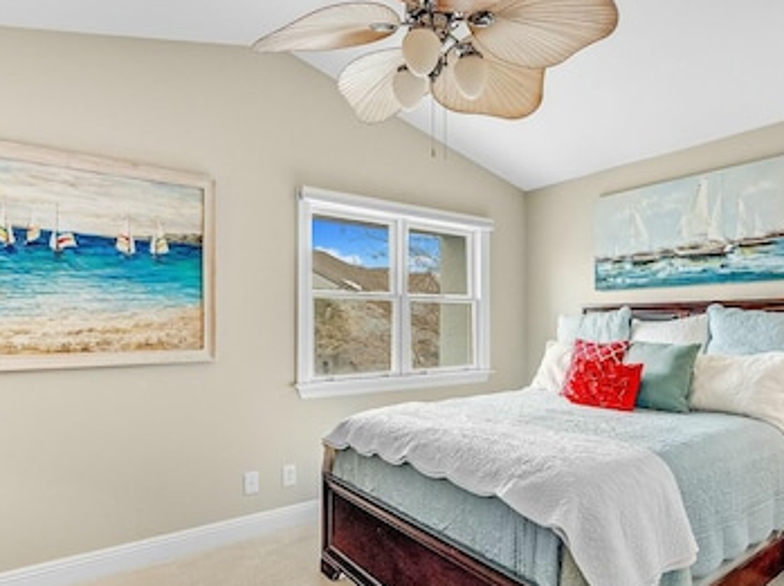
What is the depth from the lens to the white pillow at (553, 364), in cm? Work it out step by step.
Edges: (558, 340), (545, 391)
Real size across the line of sight ≈ 31.6 cm
Apparent size = √((558 - 545)² + (391 - 340)²) = 53 px
Focal length ≈ 560 px
Distance = focal length × real size / apparent size = 560 × 31.6 / 53 = 333.9 cm
